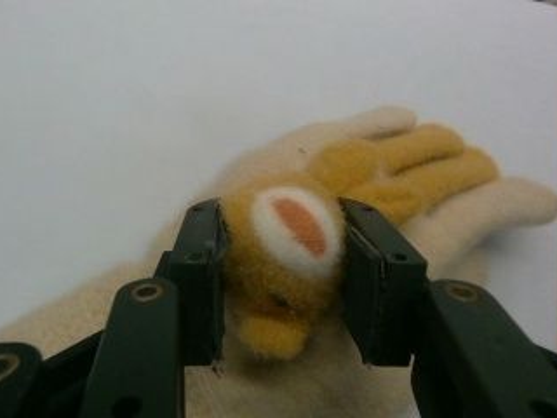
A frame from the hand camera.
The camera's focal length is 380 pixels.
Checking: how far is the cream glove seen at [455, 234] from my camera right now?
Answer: 12.4 cm.
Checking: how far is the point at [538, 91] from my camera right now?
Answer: 21.8 cm.
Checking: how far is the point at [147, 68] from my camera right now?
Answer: 19.5 cm.
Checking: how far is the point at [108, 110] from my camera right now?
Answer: 17.8 cm.
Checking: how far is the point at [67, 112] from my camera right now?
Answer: 17.4 cm.
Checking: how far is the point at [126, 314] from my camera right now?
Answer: 6.3 cm.
